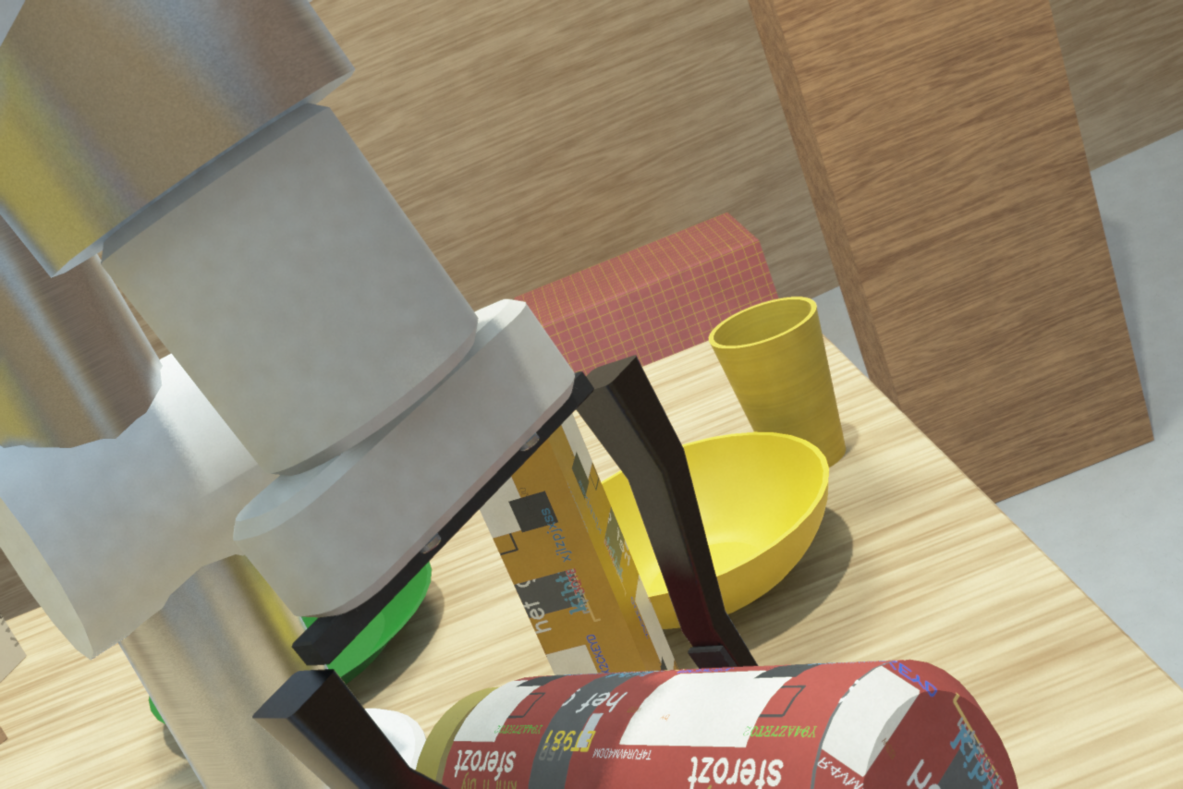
**Question:** Can you tell me which is farther away, the point at (1129, 663) or the cup seen at (782, 371)?
**Answer:** The cup seen at (782, 371)

**Question:** The point at (214, 236) and the point at (592, 299): which is further from the camera?
**Answer:** The point at (592, 299)

**Question:** What distance separates the point at (214, 236) from the cup seen at (782, 371)?
**Answer:** 54.5 cm

**Question:** Please verify whether the lens is less than 200 cm from the point at (389, 182).
**Answer:** No

